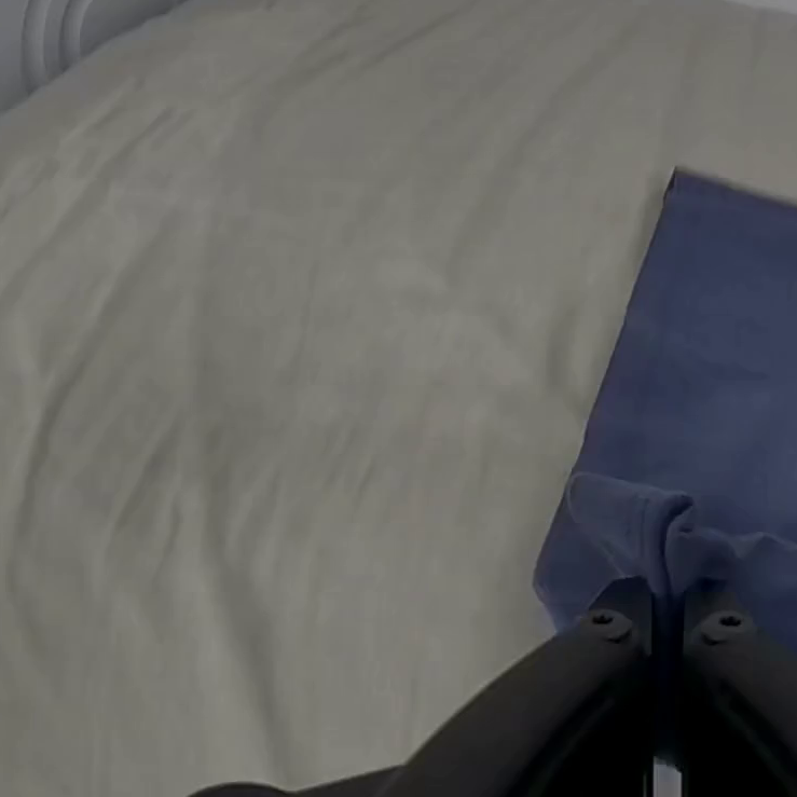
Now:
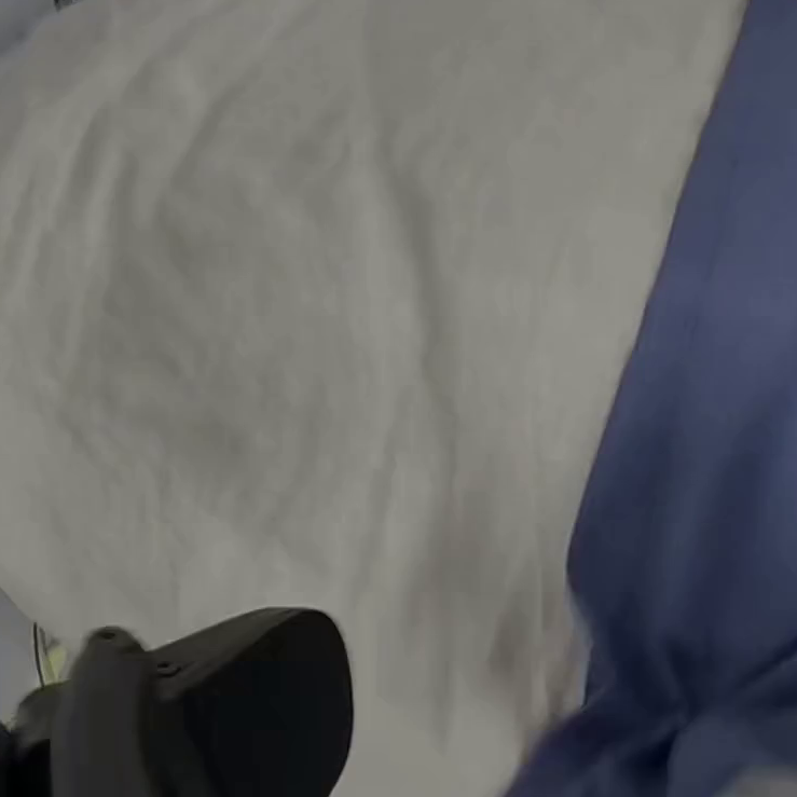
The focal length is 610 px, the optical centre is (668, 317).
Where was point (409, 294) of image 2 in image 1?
[266, 761]
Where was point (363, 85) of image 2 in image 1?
[194, 406]
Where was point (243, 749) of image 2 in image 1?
on the gripper
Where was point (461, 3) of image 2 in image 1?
[306, 256]
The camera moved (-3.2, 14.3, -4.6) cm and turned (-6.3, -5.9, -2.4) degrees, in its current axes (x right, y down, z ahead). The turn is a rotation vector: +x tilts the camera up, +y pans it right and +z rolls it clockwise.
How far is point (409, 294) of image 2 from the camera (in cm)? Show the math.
Match in image 1: (266, 761)
Lens distortion: too large to triangulate
Estimated depth ≈ 22.3 cm
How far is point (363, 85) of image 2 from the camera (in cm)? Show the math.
Match in image 1: (194, 406)
Lens distortion: too large to triangulate
Estimated depth ≈ 31.4 cm
